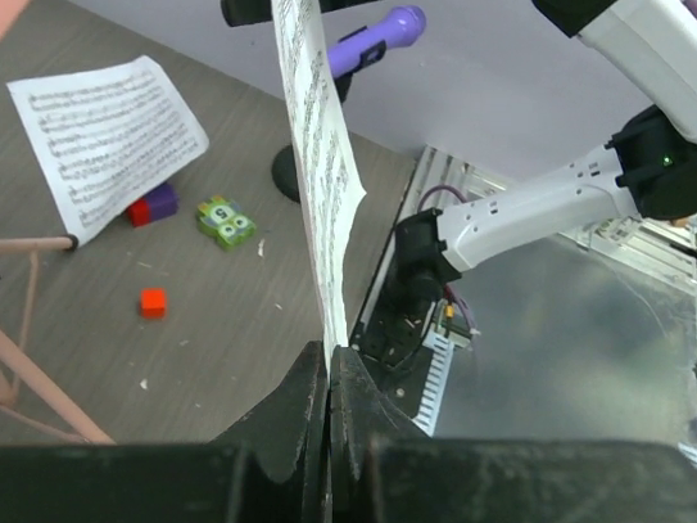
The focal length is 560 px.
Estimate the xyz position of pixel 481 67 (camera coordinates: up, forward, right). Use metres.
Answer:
(0.277, 0.805, 0.190)

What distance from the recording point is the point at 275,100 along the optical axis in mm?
902

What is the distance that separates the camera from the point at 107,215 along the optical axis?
2.220ft

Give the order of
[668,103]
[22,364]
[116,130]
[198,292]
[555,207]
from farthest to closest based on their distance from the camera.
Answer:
[116,130], [198,292], [555,207], [668,103], [22,364]

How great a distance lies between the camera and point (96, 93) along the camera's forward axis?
80.2 cm

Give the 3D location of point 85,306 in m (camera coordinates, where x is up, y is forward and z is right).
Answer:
(-0.052, 0.625, -0.302)

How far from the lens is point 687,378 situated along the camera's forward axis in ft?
2.727

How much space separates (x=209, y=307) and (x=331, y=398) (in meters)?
0.593

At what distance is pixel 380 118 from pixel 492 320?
37.7 centimetres

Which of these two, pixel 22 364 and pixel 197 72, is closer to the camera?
pixel 22 364

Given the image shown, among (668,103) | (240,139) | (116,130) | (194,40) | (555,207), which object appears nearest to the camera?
(668,103)

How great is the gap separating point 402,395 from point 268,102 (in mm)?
513

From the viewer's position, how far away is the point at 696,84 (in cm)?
42.1

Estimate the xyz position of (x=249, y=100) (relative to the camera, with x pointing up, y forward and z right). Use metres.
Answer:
(0.254, 0.885, -0.158)

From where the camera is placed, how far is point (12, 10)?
0.626 feet

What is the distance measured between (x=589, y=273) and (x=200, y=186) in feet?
2.022

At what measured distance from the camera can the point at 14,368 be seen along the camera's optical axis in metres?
0.375

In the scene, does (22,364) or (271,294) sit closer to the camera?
(22,364)

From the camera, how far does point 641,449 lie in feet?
0.112

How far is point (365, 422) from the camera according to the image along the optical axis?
0.086m

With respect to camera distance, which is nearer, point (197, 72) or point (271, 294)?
point (271, 294)

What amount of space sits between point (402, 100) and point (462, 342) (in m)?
0.395

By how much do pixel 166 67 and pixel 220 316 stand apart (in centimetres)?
44.5
